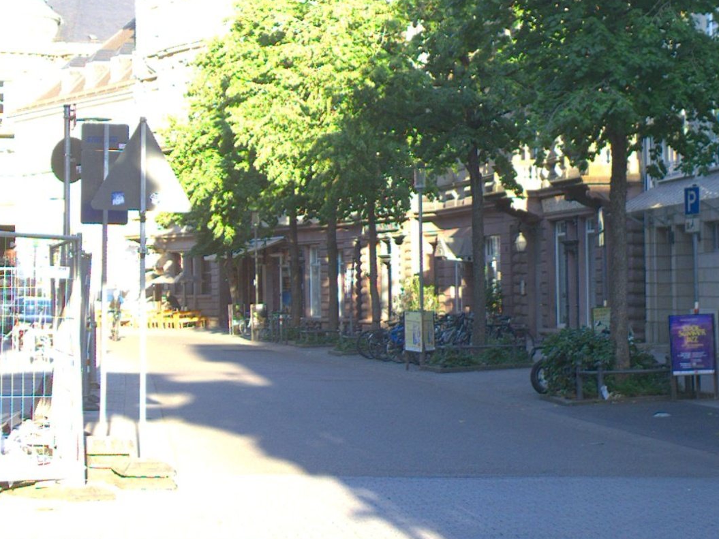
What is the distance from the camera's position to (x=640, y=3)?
3416 cm

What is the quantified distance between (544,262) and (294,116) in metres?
9.27

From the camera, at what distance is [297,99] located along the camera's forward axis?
63.4 m

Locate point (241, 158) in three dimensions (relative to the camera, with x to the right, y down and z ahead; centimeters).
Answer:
(-391, -365, 7724)

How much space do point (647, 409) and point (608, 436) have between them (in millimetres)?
5984

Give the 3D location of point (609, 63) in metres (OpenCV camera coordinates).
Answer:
(3.60, -2.95, 33.77)

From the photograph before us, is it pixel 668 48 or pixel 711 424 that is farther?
pixel 668 48

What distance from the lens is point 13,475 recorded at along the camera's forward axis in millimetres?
17085

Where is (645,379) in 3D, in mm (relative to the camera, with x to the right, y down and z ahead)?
(4321, 1656, 35637)

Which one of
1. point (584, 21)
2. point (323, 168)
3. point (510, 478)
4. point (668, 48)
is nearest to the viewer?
point (510, 478)

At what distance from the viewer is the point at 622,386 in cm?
3535

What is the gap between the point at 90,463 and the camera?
1768 centimetres

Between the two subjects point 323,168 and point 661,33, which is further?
point 323,168

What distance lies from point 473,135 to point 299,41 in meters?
23.5

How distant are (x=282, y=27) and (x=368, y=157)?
10242 millimetres

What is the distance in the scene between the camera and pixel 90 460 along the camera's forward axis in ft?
58.1

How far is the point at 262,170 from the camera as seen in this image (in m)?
77.5

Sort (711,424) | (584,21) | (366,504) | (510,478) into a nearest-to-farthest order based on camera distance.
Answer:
(366,504) → (510,478) → (711,424) → (584,21)

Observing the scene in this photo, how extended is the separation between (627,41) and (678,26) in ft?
2.71

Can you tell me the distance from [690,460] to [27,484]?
7455 millimetres

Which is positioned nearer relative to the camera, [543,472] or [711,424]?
[543,472]

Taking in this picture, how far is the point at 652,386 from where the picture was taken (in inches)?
1392

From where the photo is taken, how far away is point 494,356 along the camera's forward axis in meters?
49.3
